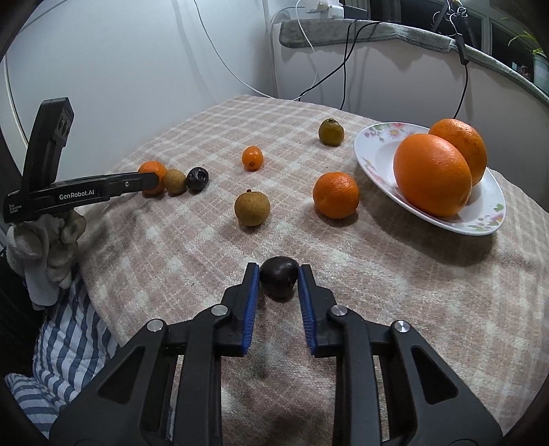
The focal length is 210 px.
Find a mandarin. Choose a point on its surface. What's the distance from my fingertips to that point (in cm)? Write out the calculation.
Where the fingertips would meet: at (277, 274), depth ~ 12.9 cm
Mandarin: at (335, 195), depth ~ 14.7 cm
Ahead = object depth - fingertip depth = 14.7 - 12.9 = 1.8 cm
Right of the fingertips ~ 4.2 cm
Down from the fingertips ~ -5.2 cm
Total distance = sqrt(ahead**2 + right**2 + down**2) = sqrt(1.8**2 + 4.2**2 + (-5.2)**2) = 6.9 cm
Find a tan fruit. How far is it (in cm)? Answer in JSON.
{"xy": [252, 208], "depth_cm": 15.3}
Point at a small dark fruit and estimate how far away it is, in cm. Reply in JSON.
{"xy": [279, 280], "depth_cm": 11.6}
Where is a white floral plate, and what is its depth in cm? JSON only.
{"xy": [374, 151], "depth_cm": 19.6}
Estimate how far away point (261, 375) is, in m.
0.092
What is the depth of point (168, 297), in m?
0.129
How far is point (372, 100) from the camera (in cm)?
40.5
